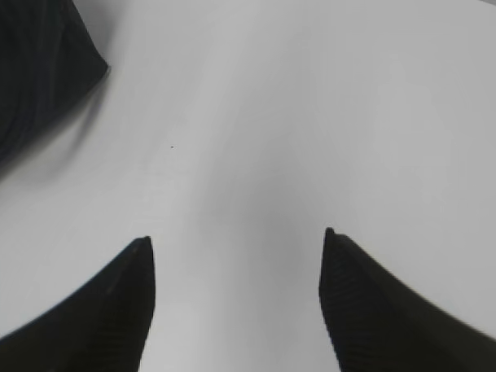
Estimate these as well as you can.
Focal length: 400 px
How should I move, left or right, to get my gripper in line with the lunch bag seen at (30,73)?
left
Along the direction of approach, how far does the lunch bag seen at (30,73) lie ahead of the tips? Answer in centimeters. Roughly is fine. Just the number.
22
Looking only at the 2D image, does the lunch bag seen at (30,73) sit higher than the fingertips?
yes
